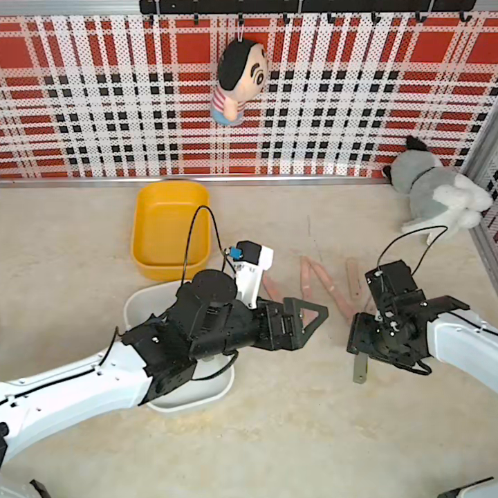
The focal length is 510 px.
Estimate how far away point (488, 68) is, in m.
1.05
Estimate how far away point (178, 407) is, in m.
0.82
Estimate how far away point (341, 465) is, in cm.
83.0
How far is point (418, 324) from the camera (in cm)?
64.9
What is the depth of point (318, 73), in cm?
106.7
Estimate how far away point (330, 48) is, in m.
1.02
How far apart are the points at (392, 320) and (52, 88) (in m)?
0.82
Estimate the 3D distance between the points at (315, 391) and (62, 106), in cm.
79.2
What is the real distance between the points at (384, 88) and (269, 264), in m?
0.60
